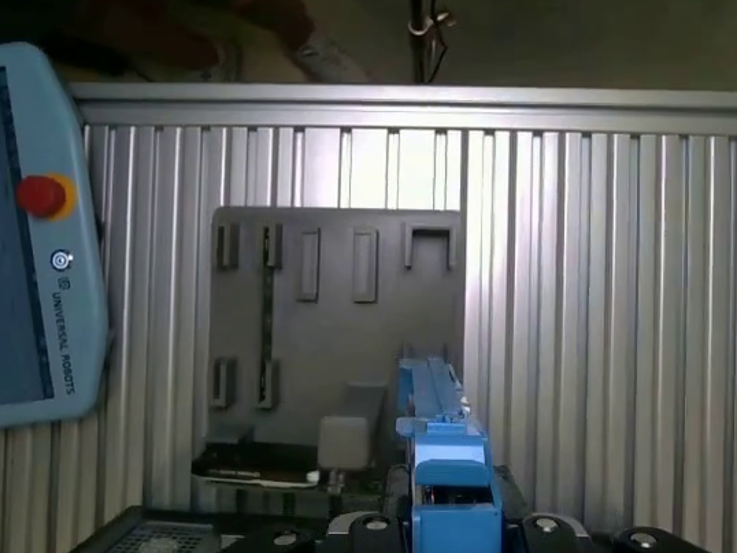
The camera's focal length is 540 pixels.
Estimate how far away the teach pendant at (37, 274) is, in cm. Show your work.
True size ≈ 28.9 cm
Edge pixels: (37, 48), (37, 422)
Apparent size = 422 − 48 = 374 px
Distance = focal length × true size / apparent size = 540 × 28.9 / 374 = 41.7 cm
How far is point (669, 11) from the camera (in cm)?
124.2
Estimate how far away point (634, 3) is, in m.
1.24
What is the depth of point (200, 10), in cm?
126.8
